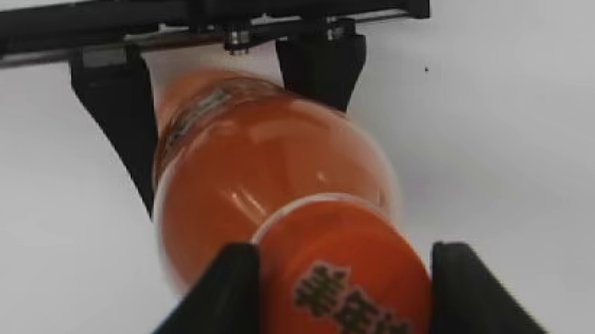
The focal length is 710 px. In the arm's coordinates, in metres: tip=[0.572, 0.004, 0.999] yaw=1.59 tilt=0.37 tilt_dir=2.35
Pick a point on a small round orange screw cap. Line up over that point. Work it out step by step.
Small round orange screw cap: at (347, 314)
Spot straight below the gripper: (348, 298)
Offset right in the picture ≈ -0.003 m
Offset up in the picture ≈ 0.000 m
Picture right, in the arm's axes = (cos(yaw), sin(yaw)) = (cos(1.59), sin(1.59)) = (-0.019, 1.000)
Picture up, in the arm's axes = (-sin(yaw), cos(yaw)) = (-1.000, -0.019)
Move = offset right * picture right + offset up * picture up = -0.003 * (-0.019, 1.000) + 0.000 * (-1.000, -0.019) = (0.000, -0.003) m
Goal = tip + move = (0.572, 0.004) + (0.000, -0.003) = (0.572, 0.001) m
Length of the move = sqrt(0.000^2 + (-0.003)^2) = 0.003 m
Lined up already (within 0.02 m)? 0.003 < 0.02, so yes
